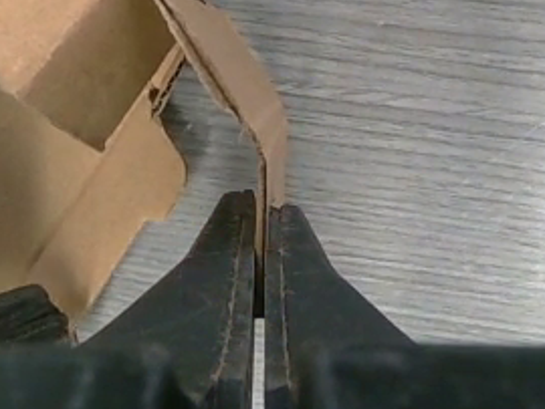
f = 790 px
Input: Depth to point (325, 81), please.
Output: 19.7 centimeters
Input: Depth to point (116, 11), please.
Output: 10.9 centimeters
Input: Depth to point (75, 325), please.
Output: 21.2 centimeters
